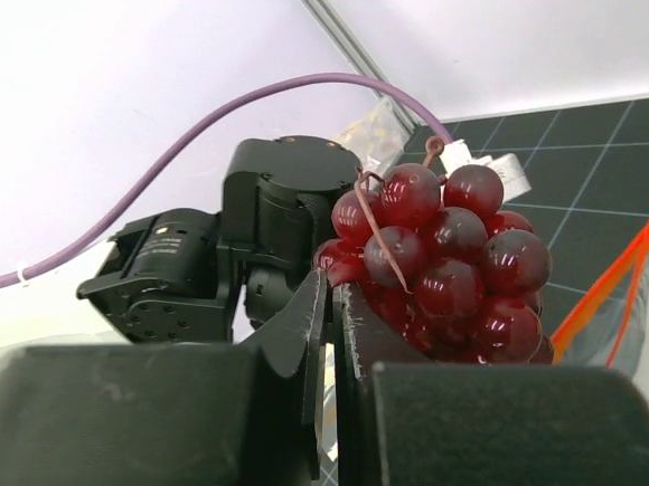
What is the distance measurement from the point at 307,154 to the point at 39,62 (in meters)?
0.613

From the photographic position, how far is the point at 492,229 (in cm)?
14.4

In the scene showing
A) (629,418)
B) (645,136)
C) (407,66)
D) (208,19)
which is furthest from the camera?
(407,66)

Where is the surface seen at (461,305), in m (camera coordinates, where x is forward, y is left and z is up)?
(0.126, -0.040, -0.018)

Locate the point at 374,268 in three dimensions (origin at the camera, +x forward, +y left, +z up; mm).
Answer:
(131, -15, -8)

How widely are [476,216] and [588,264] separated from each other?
413mm

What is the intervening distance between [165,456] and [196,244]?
24.0 cm

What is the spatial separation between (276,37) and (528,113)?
47.0cm

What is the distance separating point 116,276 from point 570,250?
0.473 metres

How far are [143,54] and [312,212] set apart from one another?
25.01 inches

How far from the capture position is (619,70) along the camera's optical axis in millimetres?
572

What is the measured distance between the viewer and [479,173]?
148mm

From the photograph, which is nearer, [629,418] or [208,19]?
[629,418]

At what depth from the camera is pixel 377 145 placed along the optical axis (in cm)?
85.5

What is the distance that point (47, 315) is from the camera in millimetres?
274

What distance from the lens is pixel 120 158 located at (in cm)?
71.4

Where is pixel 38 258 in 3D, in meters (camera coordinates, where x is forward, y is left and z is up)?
(0.681, 0.439, -0.024)

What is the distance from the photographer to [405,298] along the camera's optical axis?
0.135 m

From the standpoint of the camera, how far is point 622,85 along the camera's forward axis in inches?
22.93

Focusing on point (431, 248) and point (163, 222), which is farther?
point (163, 222)

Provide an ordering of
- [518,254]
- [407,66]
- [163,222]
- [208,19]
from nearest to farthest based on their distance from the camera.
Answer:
[518,254], [163,222], [208,19], [407,66]

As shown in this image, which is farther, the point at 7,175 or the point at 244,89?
the point at 244,89

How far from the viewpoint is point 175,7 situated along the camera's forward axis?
717 millimetres
